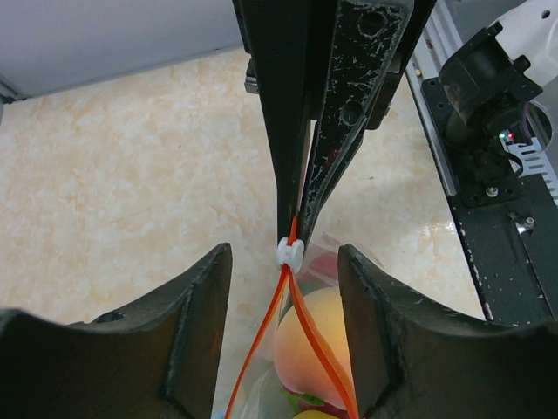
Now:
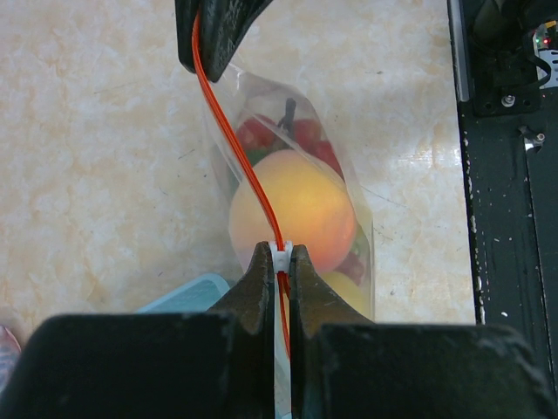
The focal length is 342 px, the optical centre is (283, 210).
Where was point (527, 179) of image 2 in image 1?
[528, 261]
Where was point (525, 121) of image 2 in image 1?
[512, 208]
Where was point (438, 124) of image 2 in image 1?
[433, 218]
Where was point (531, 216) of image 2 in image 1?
[542, 296]
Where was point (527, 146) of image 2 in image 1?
[520, 230]
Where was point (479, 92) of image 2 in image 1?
[464, 186]
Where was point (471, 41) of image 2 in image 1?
[446, 143]
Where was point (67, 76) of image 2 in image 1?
[85, 209]
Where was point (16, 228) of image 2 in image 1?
hidden
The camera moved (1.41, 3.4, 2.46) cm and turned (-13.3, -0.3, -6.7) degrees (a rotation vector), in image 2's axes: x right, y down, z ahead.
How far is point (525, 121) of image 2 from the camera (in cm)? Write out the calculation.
Match in image 1: (512, 208)
Lens distortion: small
With the camera's turn undone = (512, 208) rotated by (13.3, 0.3, 6.7) degrees = (522, 155)
Disparity in y = 155 - 121 = 34 px
Pixels from centre = 155 - 210 = -55 px
Depth = (focal length * move down - pixels from centre * move ahead) / disparity = (342 * 3.4 - (-55) * 2.46) / 34 = (1162.8 - (-135.3)) / 34 = 1298.1 / 34 = 38.2 cm
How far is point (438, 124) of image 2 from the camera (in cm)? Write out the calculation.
Match in image 1: (433, 218)
Lens distortion: small
With the camera's turn undone = (433, 218) rotated by (13.3, 0.3, 6.7) degrees = (440, 156)
Disparity in y = 156 - 124 = 32 px
Pixels from centre = 156 - 210 = -54 px
Depth = (focal length * move down - pixels from centre * move ahead) / disparity = (342 * 3.4 - (-54) * 2.46) / 32 = (1162.8 - (-132.84)) / 32 = 1295.64 / 32 = 40.5 cm
